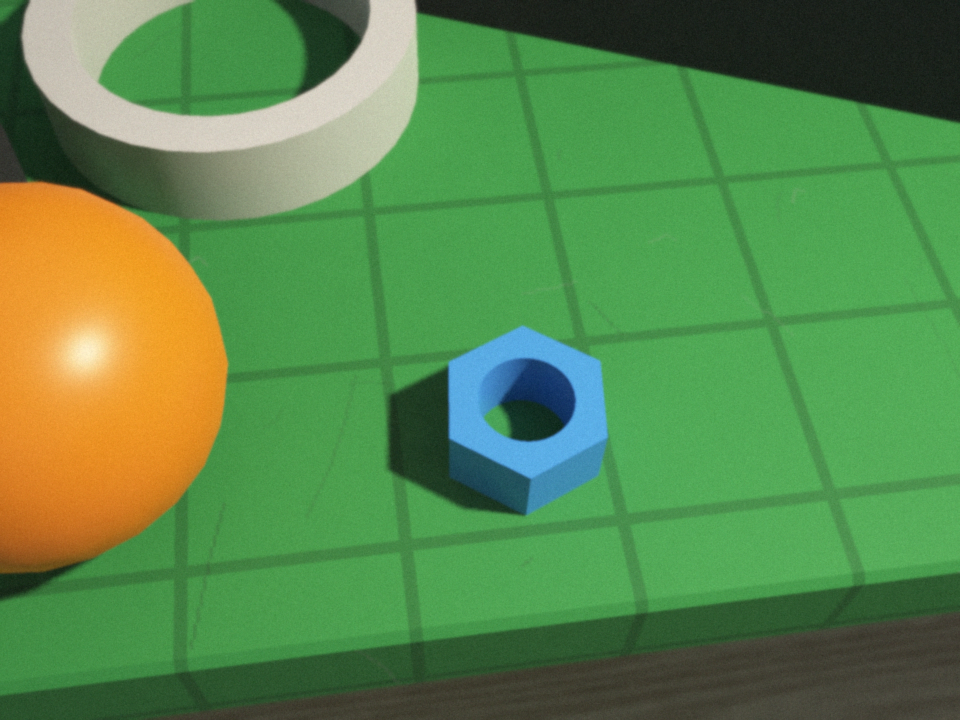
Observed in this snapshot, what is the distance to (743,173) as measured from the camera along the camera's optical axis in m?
0.29

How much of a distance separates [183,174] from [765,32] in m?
0.16

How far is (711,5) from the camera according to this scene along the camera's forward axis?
0.29 m

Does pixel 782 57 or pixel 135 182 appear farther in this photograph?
pixel 782 57

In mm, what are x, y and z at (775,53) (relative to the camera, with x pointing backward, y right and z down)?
(-297, 80, -83)

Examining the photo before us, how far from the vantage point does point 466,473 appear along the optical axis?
23.0 cm

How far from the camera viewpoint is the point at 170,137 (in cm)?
25.7

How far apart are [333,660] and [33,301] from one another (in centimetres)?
9.2

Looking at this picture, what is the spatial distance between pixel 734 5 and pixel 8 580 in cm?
22.3

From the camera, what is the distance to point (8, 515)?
180 millimetres

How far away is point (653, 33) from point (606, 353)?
10.2 cm

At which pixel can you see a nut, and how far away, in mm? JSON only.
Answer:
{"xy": [534, 380], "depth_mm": 240}

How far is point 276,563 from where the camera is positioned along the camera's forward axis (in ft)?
0.73

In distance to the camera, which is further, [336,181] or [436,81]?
[436,81]

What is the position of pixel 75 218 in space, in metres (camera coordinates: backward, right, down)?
(-0.192, -0.071, -0.025)

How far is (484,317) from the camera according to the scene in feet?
0.85

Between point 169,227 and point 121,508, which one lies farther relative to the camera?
point 169,227

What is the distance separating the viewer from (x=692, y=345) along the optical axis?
0.26 meters
